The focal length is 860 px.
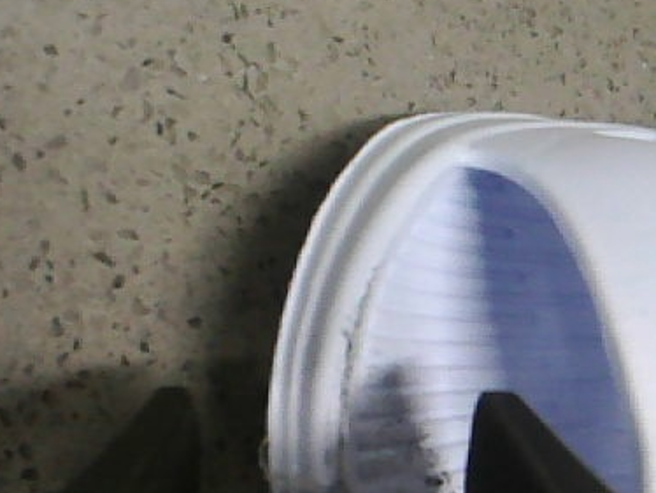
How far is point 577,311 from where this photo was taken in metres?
0.140

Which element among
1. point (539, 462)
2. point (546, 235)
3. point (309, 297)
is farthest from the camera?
point (546, 235)

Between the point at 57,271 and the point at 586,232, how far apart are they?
8.3 centimetres

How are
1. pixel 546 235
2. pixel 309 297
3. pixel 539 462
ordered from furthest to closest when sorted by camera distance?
pixel 546 235, pixel 309 297, pixel 539 462

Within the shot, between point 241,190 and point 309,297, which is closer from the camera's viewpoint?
point 309,297

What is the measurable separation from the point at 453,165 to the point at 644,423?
0.050m

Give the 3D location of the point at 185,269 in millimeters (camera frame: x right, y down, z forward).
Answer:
(-24, 4, 144)

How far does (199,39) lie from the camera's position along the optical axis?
154 millimetres

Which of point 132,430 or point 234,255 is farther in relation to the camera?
point 234,255

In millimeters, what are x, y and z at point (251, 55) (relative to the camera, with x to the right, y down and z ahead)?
(-14, -36, 160)

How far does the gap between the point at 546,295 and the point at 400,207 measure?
31mm

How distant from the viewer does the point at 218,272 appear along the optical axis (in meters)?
0.147

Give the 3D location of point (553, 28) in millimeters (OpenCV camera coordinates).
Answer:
(55, -53, 209)

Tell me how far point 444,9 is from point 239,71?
0.186 feet

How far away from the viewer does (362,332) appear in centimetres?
12.7

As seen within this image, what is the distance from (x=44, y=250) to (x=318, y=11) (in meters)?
0.073

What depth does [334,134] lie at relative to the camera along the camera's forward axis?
0.546 feet

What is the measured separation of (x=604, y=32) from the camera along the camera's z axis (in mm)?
219

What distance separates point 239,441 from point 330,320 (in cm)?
3.3

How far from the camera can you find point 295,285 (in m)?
0.127

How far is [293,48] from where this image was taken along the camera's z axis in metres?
0.165

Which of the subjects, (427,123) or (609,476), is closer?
(609,476)

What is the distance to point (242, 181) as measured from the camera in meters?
0.153
